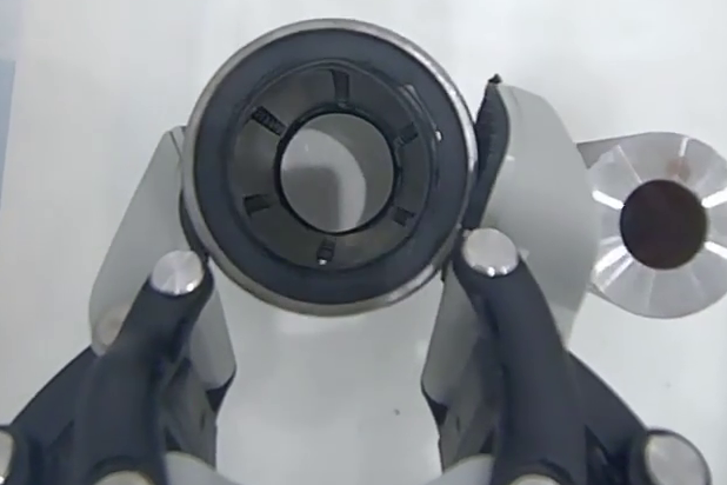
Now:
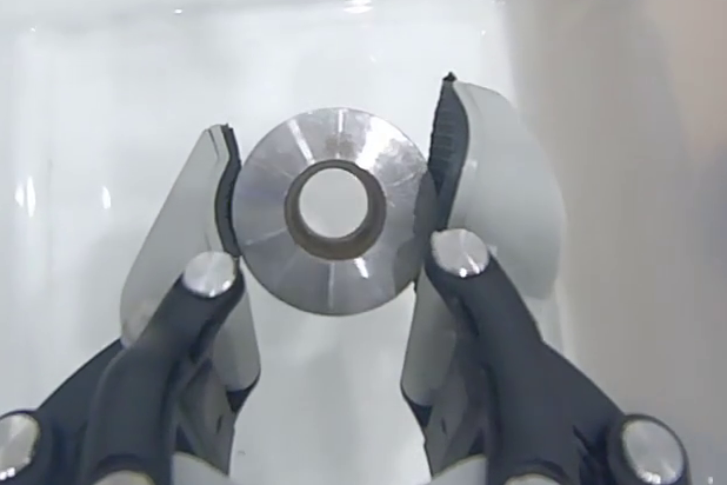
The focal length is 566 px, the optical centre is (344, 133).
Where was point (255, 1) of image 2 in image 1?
out of view
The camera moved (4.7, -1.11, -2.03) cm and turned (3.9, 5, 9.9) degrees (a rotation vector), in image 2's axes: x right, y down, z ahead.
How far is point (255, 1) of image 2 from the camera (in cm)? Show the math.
Match in image 1: out of view, so can't triangulate
Estimated depth ≈ 19.4 cm
